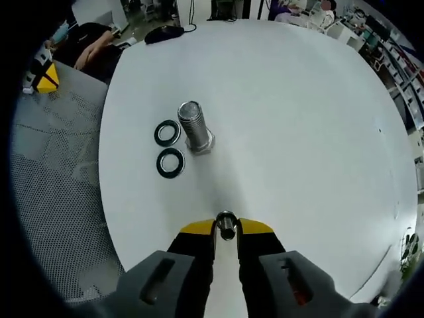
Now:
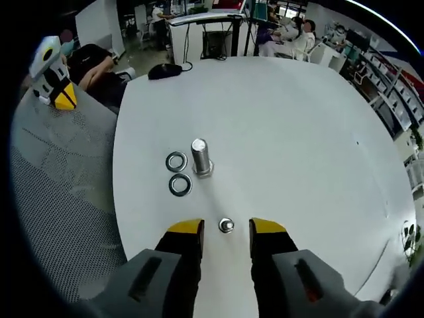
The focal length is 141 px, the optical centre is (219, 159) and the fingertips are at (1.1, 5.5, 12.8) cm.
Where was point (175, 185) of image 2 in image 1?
[164, 163]
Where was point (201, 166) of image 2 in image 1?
[196, 140]
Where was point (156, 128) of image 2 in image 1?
[147, 94]
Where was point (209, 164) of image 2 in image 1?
[208, 137]
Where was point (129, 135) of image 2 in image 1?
[118, 105]
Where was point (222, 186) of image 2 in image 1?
[223, 165]
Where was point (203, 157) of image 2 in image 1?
[198, 128]
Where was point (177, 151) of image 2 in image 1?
[171, 119]
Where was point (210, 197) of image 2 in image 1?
[206, 179]
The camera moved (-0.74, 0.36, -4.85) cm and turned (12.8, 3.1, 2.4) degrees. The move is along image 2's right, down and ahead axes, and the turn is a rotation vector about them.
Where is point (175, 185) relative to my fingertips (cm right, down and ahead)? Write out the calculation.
Same point in image 1: (164, 163)
Lens distortion: small
Without the rotation = (164, 163) rotated by (-12.8, -3.1, -2.4) degrees = (154, 198)
Shift in x = 154 − 175 = -21 px
Pixels from centre = 154 − 219 = -65 px
Depth = (focal length × move right − pixels from centre × move ahead) ÷ shift = (141 × (-0.74) − (-65) × (-4.85)) ÷ (-21) = (-104.34 − 315.25) ÷ (-21) = -419.59 ÷ (-21) = 20.0 cm
Right of the camera ≈ -6.6 cm
Down from the camera ≈ 3.9 cm
From the fingertips = (right, down, depth) − fingertips = (-6.6, 3.9, 20.0) − (1.1, 5.5, 12.8) = (-7.7, -1.6, 7.2) cm
Would closing now pinch that exact spot? no
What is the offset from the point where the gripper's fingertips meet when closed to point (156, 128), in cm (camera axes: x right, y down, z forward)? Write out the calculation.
Same point in image 1: (147, 94)
Lens distortion: too large to triangulate
Depth ≈ 25.1 cm
Right of the camera ≈ -12.6 cm
Down from the camera ≈ -6.1 cm
From the fingertips = (right, down, depth) − fingertips = (-12.6, -6.1, 25.1) − (1.1, 5.5, 12.8) = (-13.7, -11.6, 12.3) cm
Would closing now pinch that exact spot? no
